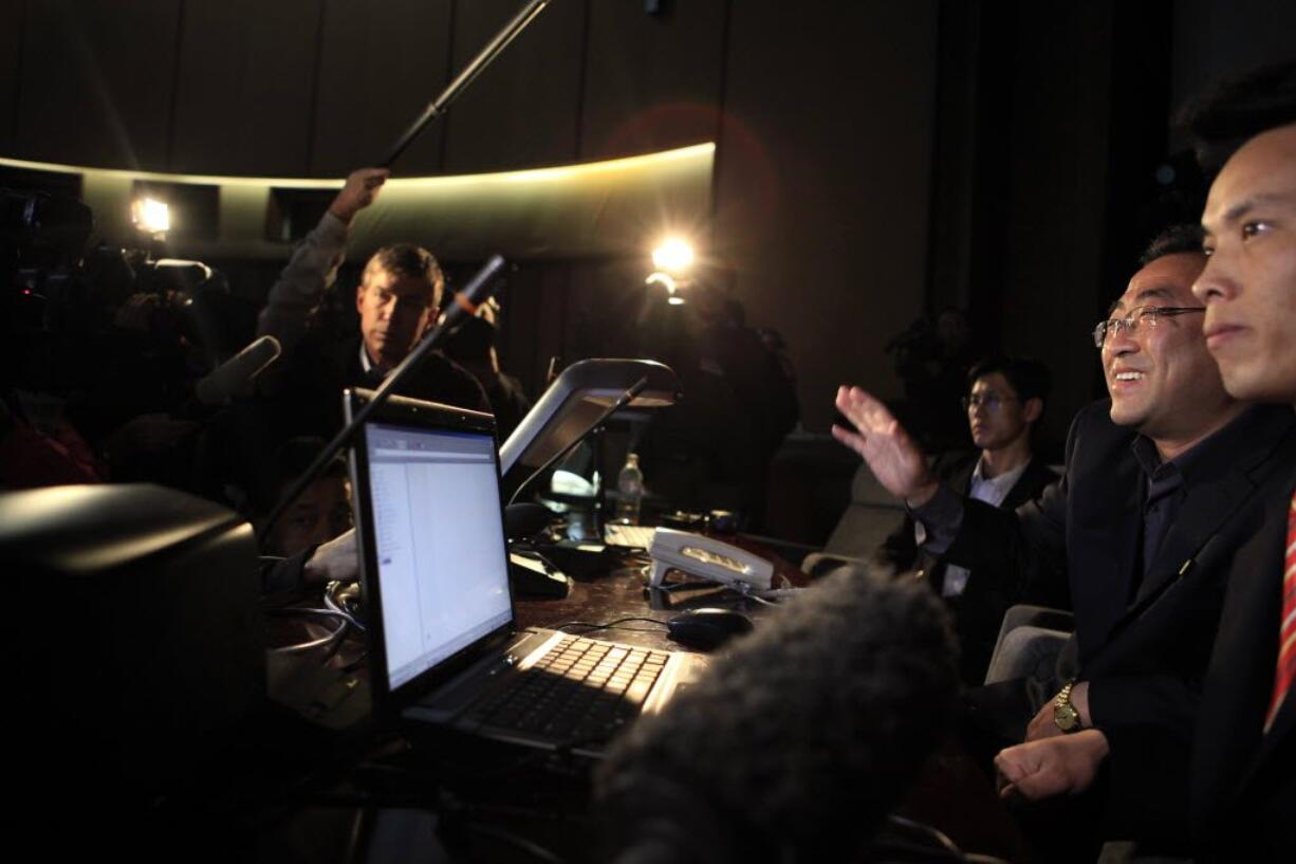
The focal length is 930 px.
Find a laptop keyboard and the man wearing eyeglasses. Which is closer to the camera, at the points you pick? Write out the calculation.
Laptop keyboard: pixel (577, 691), depth: about 87.7 cm
Man wearing eyeglasses: pixel (989, 482), depth: about 260.3 cm
Compare the depths: 87.7 < 260.3
Closer: laptop keyboard
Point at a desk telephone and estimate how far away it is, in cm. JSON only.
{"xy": [706, 559], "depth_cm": 152.8}
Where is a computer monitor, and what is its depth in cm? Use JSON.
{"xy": [584, 406], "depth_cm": 156.5}
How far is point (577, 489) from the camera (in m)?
2.437
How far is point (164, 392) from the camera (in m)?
2.027
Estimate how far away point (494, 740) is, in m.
0.764
